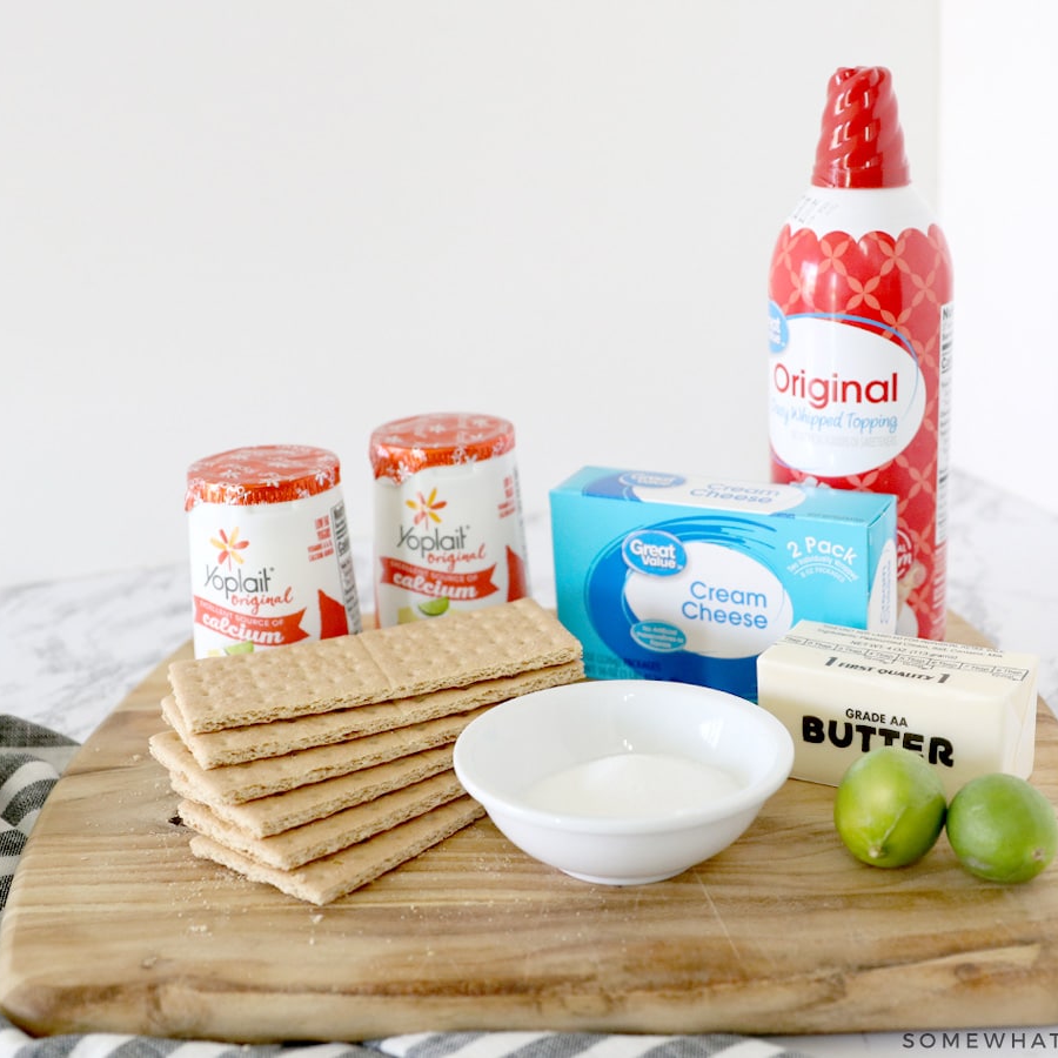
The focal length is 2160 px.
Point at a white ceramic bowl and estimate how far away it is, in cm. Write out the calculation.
Location: (624, 774)
Endpoints: (460, 778), (790, 770)
Apparent size = √((790 - 460)² + (778 - 770)²) = 330 px
Real size ≈ 10.4 cm
Distance = focal length × real size / apparent size = 2160 × 10.4 / 330 = 68.1 cm
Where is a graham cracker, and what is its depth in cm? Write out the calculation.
Location: (354, 720)
Endpoints: (185, 745), (583, 673)
Apparent size = √((583 - 185)² + (745 - 673)²) = 404 px
Real size ≈ 13.1 cm
Distance = focal length × real size / apparent size = 2160 × 13.1 / 404 = 70.0 cm
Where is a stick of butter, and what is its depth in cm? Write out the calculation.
Location: (899, 703)
Endpoints: (758, 683), (1035, 720)
Apparent size = √((1035 - 758)² + (720 - 683)²) = 279 px
Real size ≈ 8.9 cm
Distance = focal length × real size / apparent size = 2160 × 8.9 / 279 = 68.9 cm
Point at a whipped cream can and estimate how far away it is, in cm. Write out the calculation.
Location: (865, 337)
Endpoints: (839, 71), (903, 634)
Apparent size = √((903 - 839)² + (634 - 71)²) = 567 px
Real size ≈ 19.8 cm
Distance = focal length × real size / apparent size = 2160 × 19.8 / 567 = 75.4 cm
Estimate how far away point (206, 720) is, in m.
0.69
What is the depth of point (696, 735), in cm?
70.5
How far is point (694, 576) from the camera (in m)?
0.76
